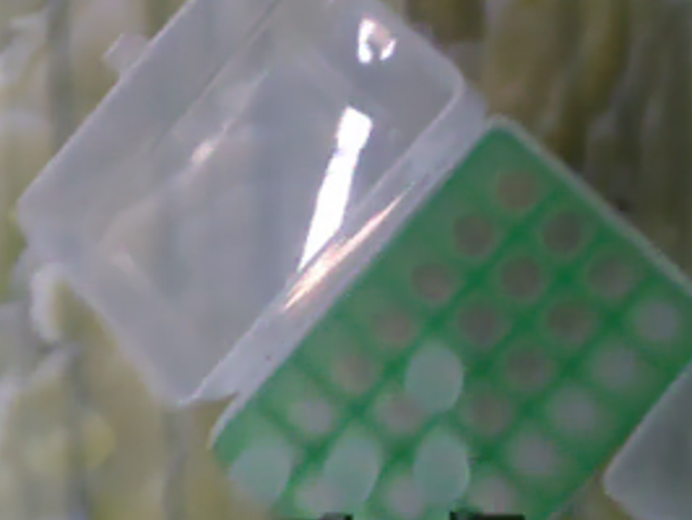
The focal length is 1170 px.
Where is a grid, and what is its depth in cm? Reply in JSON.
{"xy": [472, 380], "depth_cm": 32.1}
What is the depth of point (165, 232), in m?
0.462
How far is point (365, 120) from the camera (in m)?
0.451
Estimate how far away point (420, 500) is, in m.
0.321
